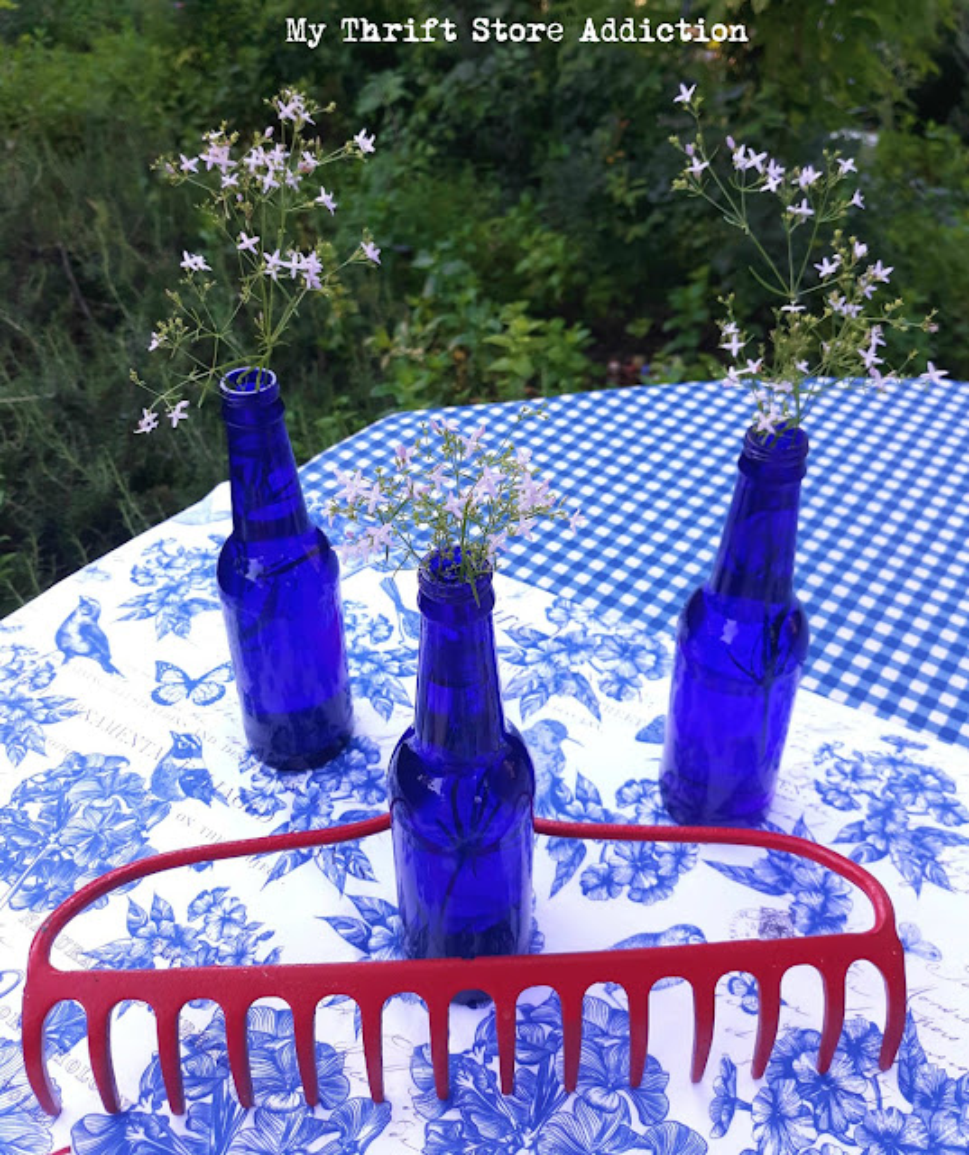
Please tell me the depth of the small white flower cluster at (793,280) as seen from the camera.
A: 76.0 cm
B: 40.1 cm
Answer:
A: 76.0 cm
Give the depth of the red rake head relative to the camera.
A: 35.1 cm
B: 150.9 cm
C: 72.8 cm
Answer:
C: 72.8 cm
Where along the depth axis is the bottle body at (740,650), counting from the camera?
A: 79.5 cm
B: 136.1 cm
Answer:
A: 79.5 cm
